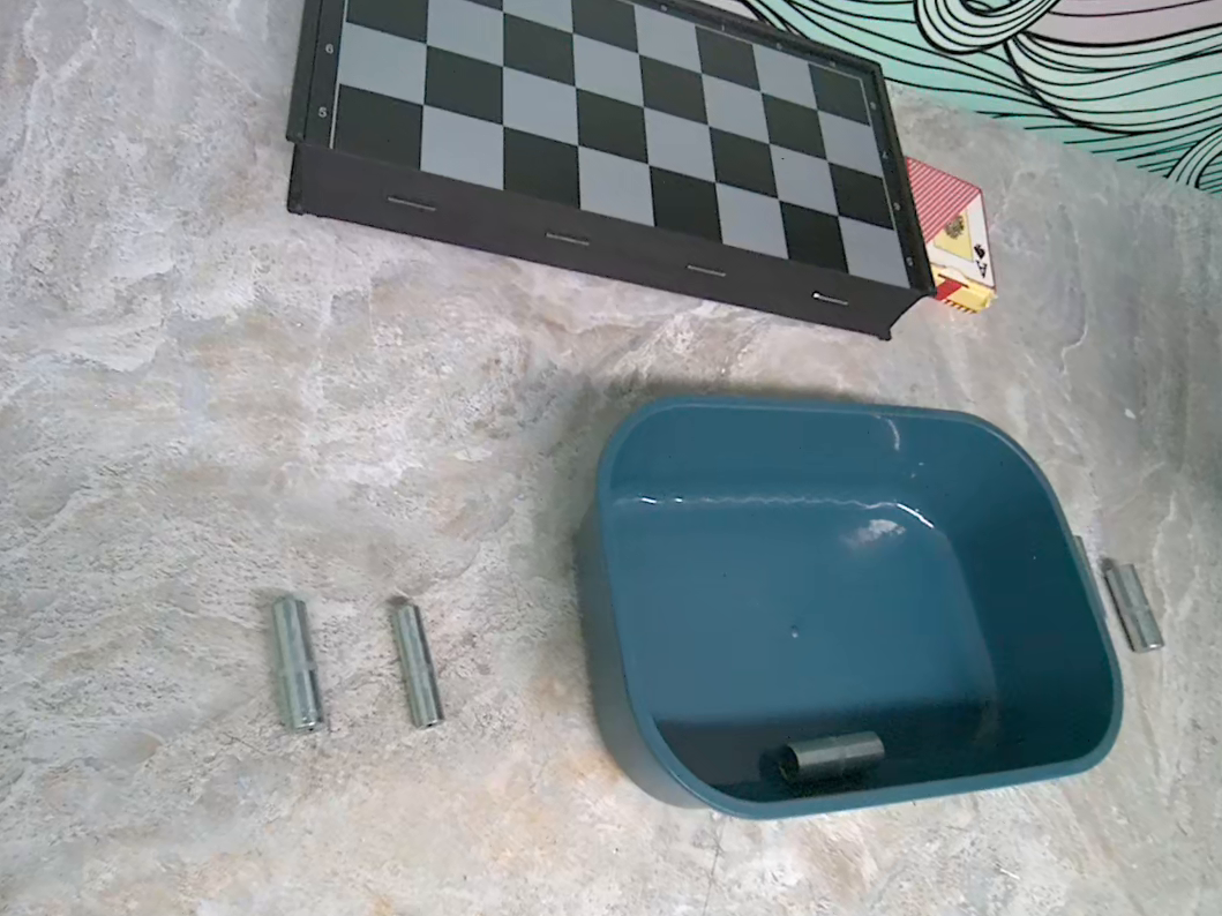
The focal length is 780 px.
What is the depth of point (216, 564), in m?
0.307
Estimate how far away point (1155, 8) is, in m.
0.565
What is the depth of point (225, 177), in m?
0.371
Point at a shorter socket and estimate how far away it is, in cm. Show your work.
Position in the image: (418, 672)
Endpoints: (401, 600), (430, 725)
Apparent size = √((430 - 401)² + (725 - 600)²) = 128 px
Physical size ≈ 4.8 cm
Depth = focal length · physical size / apparent size = 780 · 4.8 / 128 = 29.2 cm
